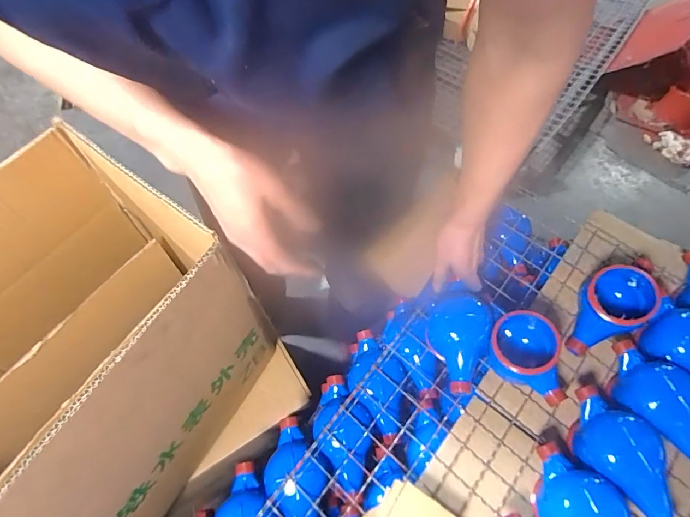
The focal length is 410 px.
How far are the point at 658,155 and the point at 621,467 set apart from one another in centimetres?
142.2

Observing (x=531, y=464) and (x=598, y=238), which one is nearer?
(x=531, y=464)

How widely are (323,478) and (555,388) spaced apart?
0.31 metres

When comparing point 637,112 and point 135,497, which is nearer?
point 135,497

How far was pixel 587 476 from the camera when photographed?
456 millimetres

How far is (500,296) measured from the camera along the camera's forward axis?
63.1 centimetres

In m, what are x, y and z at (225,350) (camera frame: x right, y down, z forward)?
(-0.156, 0.121, 0.543)

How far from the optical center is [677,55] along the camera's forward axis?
4.786ft

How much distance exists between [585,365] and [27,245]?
74.0 cm

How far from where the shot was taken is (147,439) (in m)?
0.47

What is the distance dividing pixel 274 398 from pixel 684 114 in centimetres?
168.8

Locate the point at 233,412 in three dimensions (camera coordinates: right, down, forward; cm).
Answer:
(-18.4, 25.5, 68.6)

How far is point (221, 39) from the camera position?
0.765 feet

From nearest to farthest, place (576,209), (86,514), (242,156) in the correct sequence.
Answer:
(242,156) → (86,514) → (576,209)

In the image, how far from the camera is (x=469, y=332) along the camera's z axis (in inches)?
20.67

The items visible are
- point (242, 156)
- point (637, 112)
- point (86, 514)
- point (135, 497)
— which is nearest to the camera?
point (242, 156)

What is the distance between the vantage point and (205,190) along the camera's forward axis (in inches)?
14.34

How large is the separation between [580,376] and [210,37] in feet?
1.93

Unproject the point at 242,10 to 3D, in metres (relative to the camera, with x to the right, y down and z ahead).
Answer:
(-0.052, -0.126, 0.210)

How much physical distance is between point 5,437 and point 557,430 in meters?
0.67

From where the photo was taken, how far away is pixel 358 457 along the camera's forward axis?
54.7 centimetres

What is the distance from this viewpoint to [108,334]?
1.824 ft
